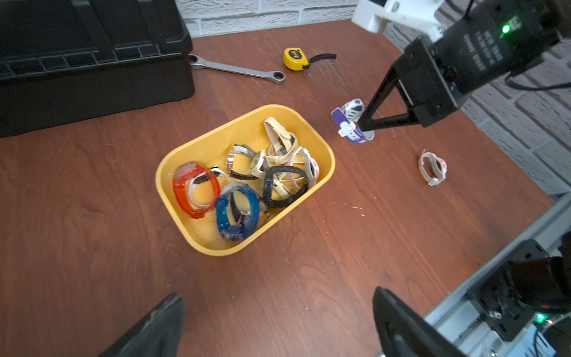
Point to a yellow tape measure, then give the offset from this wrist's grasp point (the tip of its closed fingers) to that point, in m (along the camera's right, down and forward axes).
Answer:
(295,58), offset (0.032, -0.330, 0.389)

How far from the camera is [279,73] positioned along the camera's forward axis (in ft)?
1.564

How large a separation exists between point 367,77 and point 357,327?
53.0 cm

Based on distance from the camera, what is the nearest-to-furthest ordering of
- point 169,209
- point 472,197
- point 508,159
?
point 169,209 → point 472,197 → point 508,159

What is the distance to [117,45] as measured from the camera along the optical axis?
28.6 centimetres

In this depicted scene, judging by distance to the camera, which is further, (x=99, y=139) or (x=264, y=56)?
(x=264, y=56)

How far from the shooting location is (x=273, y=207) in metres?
0.318

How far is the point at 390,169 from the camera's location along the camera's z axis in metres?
0.405

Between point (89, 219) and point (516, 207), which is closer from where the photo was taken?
point (89, 219)

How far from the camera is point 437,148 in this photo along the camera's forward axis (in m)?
0.452

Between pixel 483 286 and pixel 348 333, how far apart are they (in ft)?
0.774

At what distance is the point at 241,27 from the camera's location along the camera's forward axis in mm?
554

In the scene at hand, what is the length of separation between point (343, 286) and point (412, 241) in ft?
0.490

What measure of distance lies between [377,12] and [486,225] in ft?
1.371

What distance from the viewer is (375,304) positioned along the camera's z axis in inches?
3.65

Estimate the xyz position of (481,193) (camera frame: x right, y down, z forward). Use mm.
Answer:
(412, 23, 413)

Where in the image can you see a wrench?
(234, 69)

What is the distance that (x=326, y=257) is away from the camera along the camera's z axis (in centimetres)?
31.1

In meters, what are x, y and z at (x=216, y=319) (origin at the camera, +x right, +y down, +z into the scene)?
(-0.085, 0.166, 0.257)
